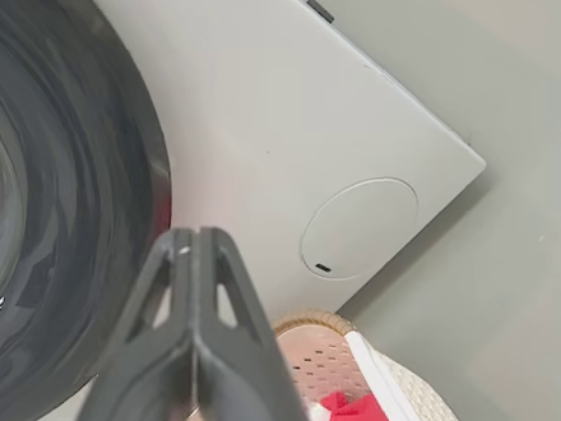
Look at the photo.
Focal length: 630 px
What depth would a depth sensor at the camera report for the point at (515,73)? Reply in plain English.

It's 637mm away.

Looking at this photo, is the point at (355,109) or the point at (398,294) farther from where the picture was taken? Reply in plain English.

The point at (398,294) sits farther back.

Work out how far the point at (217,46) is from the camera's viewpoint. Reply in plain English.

404mm from the camera.

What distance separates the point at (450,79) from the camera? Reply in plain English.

696mm.

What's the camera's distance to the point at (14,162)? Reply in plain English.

About 412mm.

